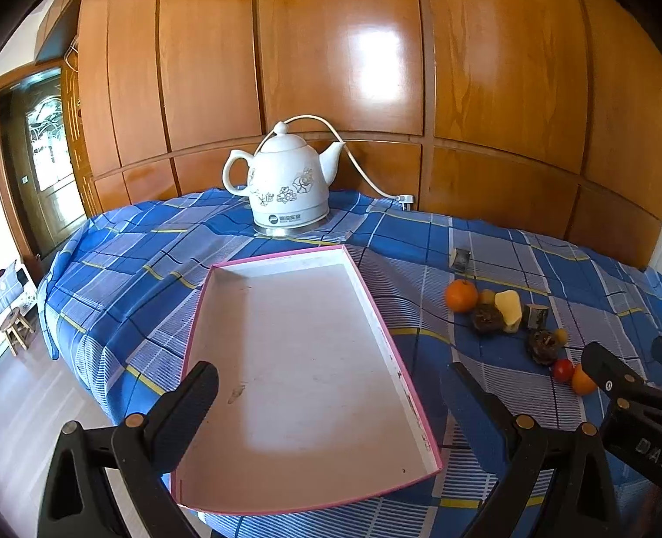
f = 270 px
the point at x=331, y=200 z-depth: 59.7 cm.
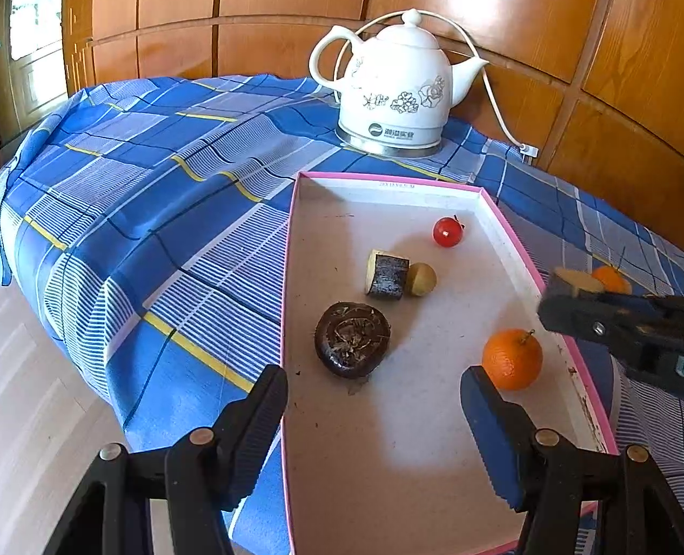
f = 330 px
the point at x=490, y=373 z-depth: 17.5 cm.
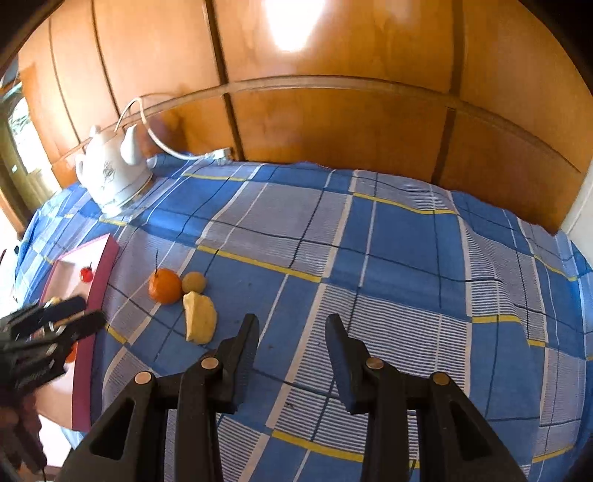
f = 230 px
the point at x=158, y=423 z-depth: 5.0 cm.
